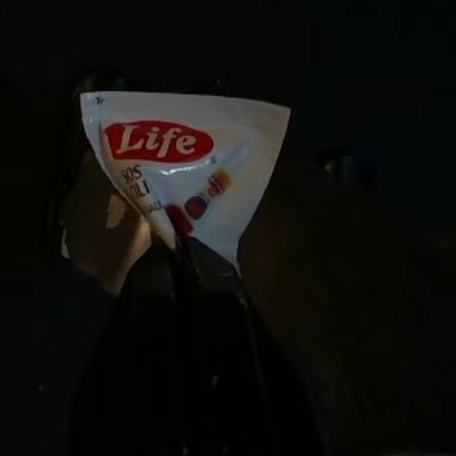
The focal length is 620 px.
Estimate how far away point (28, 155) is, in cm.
56.5
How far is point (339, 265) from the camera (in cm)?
13.5
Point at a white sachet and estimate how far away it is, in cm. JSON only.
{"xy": [178, 155], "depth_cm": 12.4}
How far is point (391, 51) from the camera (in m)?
0.61
